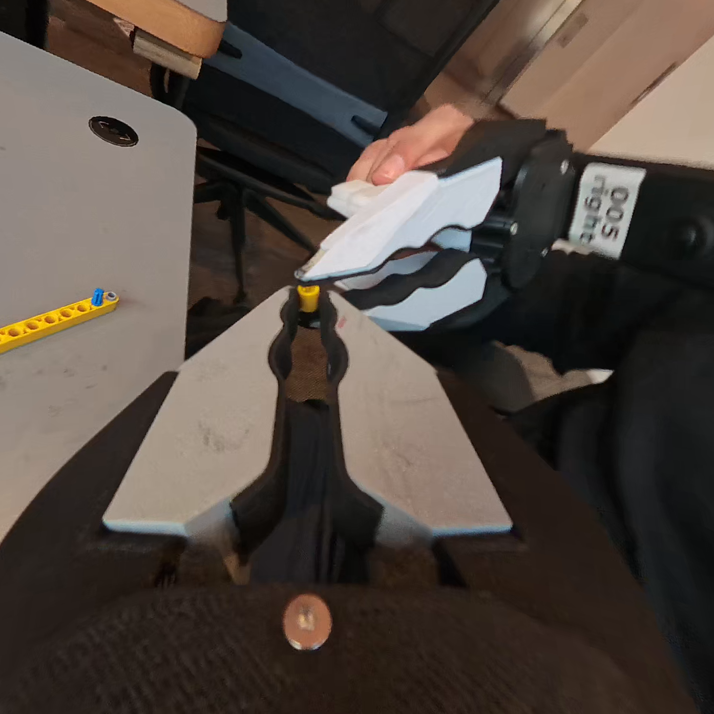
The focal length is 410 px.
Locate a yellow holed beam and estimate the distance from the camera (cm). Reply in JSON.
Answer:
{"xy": [40, 328], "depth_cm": 17.7}

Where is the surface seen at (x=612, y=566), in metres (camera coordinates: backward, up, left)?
(-0.066, -0.030, -0.036)

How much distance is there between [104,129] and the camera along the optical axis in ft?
0.927

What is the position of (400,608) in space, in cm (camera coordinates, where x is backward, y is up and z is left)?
(-5.4, -3.1, -0.5)

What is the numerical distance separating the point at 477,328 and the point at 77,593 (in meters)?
0.418

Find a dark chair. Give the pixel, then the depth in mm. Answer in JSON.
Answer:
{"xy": [298, 81], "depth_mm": 812}

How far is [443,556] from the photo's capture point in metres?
0.065

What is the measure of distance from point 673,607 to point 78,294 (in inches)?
13.82

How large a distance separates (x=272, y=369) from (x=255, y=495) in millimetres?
33

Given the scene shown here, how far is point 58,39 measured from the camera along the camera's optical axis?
4.372ft

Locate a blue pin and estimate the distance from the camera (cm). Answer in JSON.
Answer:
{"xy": [97, 296], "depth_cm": 19.6}

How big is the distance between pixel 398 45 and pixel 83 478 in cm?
95.0

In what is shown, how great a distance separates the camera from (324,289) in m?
0.130

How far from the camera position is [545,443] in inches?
12.23

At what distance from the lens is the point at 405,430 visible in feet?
0.273

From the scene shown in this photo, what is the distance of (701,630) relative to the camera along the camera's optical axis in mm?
233

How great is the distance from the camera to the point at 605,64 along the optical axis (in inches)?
186.41
